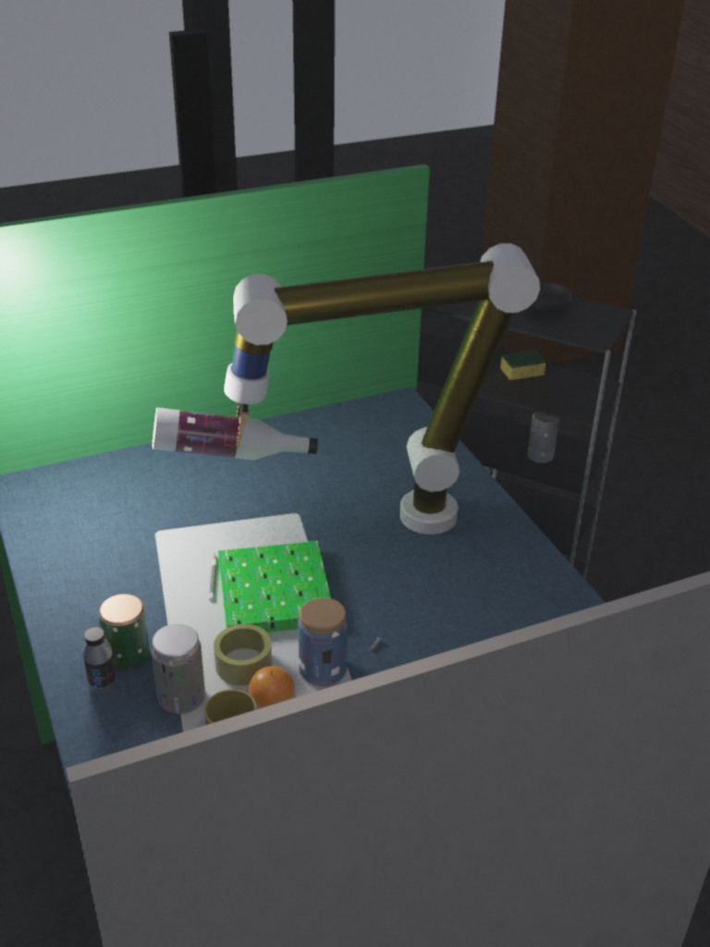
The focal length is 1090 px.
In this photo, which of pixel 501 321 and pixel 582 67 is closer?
pixel 501 321

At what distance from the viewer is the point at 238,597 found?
1936 mm

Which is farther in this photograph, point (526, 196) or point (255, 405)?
point (526, 196)

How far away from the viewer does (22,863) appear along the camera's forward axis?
246.4 cm

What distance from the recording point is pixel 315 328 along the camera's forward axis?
238.4 cm

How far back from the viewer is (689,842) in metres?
1.796

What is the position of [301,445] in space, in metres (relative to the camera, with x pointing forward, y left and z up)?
(2.027, 0.099, 0.053)

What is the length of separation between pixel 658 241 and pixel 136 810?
4.716m

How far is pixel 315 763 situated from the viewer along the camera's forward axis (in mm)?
1282

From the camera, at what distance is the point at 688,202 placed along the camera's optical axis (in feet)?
18.018

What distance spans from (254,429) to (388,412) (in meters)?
0.567

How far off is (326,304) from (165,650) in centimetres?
62.8

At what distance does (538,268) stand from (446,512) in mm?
2150

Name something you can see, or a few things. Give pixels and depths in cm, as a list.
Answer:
- box (271,584): 196.7 cm
- can (125,631): 177.1 cm

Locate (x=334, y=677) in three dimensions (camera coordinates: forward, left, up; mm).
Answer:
(1793, 34, -336)

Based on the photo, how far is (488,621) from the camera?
1.939m

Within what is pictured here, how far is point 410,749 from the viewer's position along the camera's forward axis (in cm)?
134.3

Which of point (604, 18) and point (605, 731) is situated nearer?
point (605, 731)
